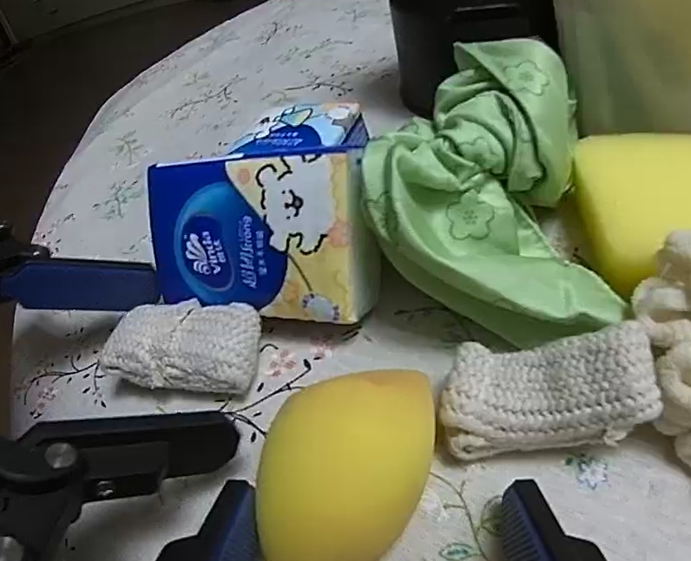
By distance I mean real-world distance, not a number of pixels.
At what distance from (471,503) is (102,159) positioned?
302mm

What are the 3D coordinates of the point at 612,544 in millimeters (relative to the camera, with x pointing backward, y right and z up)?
(-105, 65, -62)

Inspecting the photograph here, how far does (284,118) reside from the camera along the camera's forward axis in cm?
22.8

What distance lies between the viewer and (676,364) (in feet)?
0.345

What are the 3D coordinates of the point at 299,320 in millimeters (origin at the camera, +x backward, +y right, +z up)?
(-180, -16, -13)

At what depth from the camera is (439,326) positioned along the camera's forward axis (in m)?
0.164

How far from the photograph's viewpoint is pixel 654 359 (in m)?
0.111

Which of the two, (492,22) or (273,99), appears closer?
(492,22)

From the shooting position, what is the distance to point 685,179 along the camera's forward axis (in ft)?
0.486

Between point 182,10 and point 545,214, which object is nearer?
point 545,214

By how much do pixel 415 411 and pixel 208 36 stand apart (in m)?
0.434

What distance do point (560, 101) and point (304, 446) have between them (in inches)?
4.90

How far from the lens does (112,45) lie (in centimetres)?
252.9

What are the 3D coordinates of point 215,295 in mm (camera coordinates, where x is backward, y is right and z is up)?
(-170, -42, -4)

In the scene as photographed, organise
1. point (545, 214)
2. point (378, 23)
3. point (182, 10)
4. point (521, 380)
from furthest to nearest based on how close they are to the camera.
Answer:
point (182, 10), point (378, 23), point (545, 214), point (521, 380)

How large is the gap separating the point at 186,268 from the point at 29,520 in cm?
10.4

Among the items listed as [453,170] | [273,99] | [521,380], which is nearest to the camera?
[521,380]

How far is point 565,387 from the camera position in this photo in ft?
0.377

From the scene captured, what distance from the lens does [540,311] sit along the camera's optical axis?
13.3cm

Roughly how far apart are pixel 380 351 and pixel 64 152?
1889 mm

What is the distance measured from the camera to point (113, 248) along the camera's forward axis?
0.244 meters

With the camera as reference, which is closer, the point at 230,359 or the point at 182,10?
the point at 230,359

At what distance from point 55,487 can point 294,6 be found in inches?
18.04
